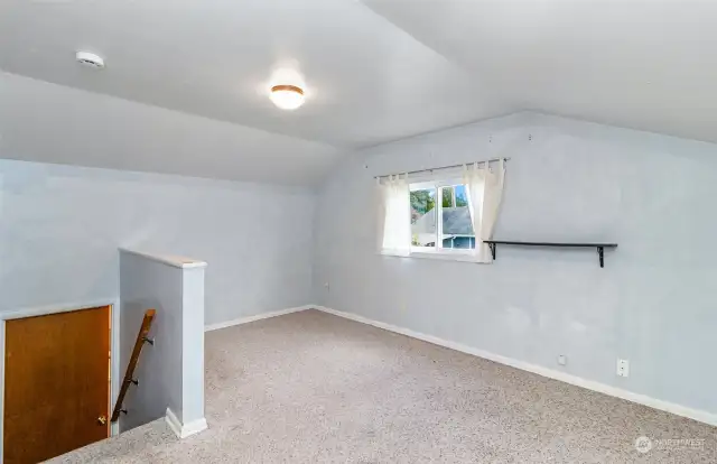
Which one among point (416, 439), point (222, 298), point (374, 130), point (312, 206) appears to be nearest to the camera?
point (416, 439)

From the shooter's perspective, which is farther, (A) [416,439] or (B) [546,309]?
(B) [546,309]

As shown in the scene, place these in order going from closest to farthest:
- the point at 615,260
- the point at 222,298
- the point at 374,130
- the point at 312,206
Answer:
the point at 615,260
the point at 374,130
the point at 222,298
the point at 312,206

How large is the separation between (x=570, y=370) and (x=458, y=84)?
2478 millimetres

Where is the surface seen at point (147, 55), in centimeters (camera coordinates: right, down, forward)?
(-127, -106, 224)

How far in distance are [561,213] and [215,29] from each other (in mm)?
2891

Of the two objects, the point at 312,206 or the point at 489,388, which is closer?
the point at 489,388

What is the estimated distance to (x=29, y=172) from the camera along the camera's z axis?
138 inches

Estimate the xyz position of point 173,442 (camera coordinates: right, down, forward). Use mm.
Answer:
(-1123, 1273, 2254)

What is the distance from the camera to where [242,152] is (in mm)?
4285

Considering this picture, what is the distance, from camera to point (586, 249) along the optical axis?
3004 millimetres

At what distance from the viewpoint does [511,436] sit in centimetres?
228

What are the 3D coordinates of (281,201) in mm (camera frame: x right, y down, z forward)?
(-1116, -448, 5410)

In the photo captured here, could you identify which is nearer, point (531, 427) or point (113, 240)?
point (531, 427)

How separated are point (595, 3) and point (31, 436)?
5.66m

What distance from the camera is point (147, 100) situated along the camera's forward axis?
3.04m

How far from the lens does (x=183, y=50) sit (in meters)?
2.18

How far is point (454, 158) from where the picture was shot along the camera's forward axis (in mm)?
3920

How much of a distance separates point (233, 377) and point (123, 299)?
1.72 meters

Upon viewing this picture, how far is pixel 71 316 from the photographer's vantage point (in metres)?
4.02

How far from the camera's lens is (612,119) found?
8.45 ft

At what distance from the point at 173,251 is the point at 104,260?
0.68 metres

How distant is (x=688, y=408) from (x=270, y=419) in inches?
111
